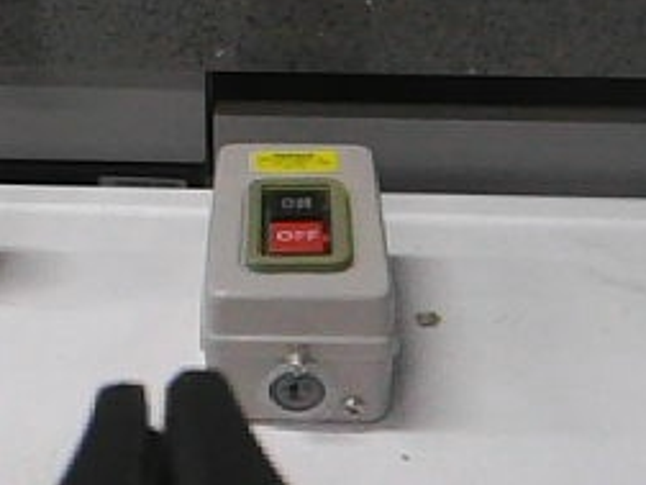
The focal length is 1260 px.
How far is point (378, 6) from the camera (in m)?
0.482
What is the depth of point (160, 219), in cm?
51.4
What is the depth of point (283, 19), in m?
0.489
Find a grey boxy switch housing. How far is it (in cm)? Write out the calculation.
Pixel: (298, 327)
Edge pixels: (206, 283), (390, 283)
Apparent size = 390 − 206 = 184 px
Actual size ≈ 5.5 cm
Distance from the camera = focal length × actual size / apparent size = 1260 × 5.5 / 184 = 37.7 cm
